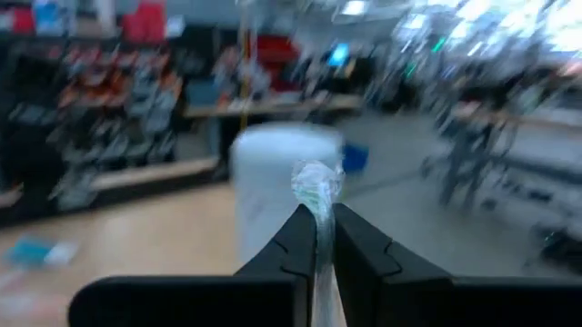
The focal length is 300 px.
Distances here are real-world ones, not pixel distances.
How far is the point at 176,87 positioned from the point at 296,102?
3.461 feet

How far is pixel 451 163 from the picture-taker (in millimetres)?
2567

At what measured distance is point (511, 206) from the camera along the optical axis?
99.37 inches

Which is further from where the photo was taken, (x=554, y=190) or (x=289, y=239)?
(x=554, y=190)

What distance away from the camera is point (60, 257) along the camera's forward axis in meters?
0.411

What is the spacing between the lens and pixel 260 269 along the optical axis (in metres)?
0.060

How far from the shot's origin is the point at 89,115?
423mm

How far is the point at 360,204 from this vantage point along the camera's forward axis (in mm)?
2456

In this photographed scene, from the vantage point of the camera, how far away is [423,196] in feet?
8.707

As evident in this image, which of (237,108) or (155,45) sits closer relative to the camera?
(155,45)

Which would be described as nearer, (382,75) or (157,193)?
(157,193)

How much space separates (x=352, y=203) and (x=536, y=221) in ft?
4.691

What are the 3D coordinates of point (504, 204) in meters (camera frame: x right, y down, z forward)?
(1.848, 0.353, 2.539)

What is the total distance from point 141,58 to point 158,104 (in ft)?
1.006

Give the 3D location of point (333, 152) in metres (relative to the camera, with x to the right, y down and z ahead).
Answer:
(0.038, -0.011, 0.273)

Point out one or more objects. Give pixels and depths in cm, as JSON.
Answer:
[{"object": "wrapper", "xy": [316, 184], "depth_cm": 11.0}]

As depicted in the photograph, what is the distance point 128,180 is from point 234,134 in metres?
2.075

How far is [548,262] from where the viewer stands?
179.7cm
